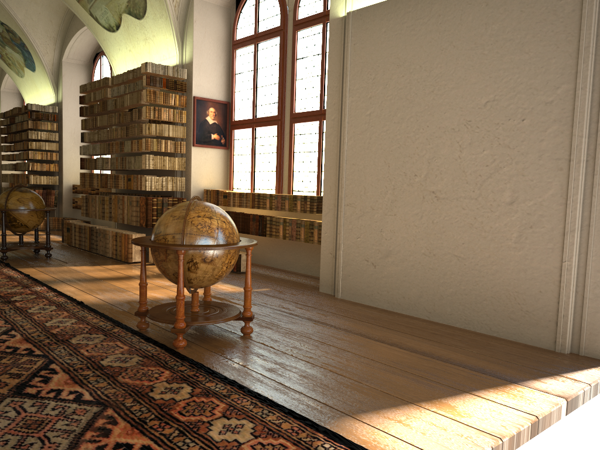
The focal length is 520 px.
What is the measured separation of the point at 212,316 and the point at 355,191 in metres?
2.90

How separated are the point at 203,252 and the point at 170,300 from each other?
2.28 m

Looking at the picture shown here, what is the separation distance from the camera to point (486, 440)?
10.8 ft

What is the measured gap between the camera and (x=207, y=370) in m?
4.28

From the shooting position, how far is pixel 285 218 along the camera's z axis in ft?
29.5

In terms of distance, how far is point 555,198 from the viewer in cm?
519

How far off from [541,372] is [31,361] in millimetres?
4383

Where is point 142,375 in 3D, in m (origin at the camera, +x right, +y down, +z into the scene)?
(-1.25, 1.11, 4.12)

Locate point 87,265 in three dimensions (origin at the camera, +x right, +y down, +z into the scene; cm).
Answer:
(-394, 56, 962)

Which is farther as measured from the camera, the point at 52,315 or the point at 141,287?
the point at 52,315

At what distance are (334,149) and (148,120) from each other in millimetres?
4488

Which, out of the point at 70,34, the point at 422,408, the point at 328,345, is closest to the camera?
the point at 422,408

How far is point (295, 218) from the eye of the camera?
9.62m

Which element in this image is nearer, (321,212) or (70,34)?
(321,212)

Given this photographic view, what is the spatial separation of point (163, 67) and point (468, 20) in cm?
620

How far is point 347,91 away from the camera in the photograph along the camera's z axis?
23.6ft

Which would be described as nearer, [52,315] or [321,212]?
[52,315]

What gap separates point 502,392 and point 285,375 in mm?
1733

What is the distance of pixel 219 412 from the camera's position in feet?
11.5

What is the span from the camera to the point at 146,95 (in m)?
9.82

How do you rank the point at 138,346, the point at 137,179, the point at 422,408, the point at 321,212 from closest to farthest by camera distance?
the point at 422,408
the point at 138,346
the point at 321,212
the point at 137,179

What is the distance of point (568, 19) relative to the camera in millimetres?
5038

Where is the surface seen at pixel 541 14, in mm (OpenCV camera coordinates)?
(2431, -2218, 5226)
